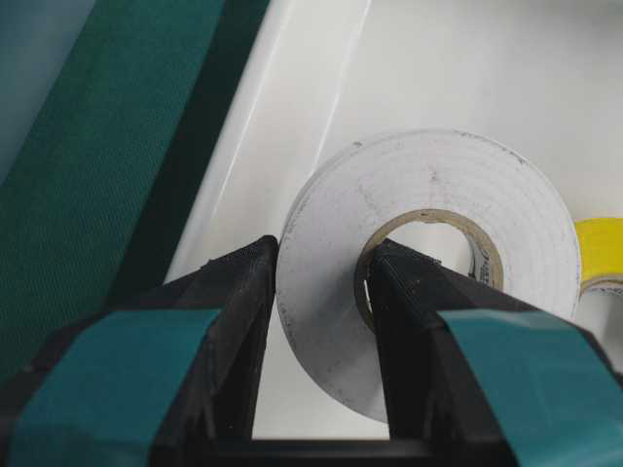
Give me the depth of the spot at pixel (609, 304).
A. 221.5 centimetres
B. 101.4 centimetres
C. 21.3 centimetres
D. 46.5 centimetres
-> C.
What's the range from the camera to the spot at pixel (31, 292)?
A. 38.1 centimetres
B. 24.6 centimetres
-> B.
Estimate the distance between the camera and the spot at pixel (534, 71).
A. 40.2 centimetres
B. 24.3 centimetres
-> B.
